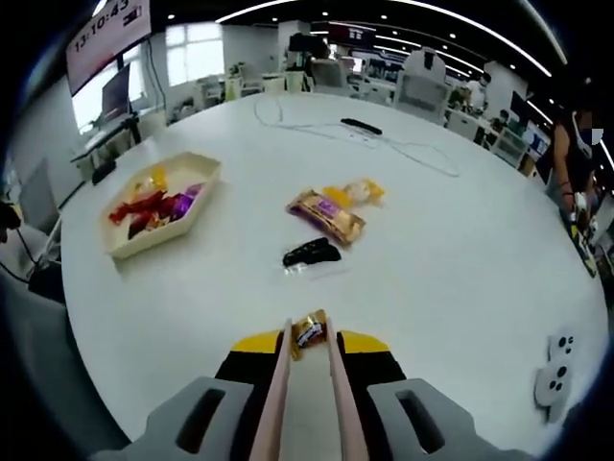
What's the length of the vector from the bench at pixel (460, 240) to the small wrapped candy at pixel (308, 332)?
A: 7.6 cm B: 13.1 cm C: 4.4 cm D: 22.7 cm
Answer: D
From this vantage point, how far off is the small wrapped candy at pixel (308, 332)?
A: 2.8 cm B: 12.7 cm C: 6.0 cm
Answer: B
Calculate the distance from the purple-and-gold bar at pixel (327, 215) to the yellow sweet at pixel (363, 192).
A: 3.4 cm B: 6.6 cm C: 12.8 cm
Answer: B
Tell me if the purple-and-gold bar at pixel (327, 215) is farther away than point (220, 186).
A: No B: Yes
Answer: A
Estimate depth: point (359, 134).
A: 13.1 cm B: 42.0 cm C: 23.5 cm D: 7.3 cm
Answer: B
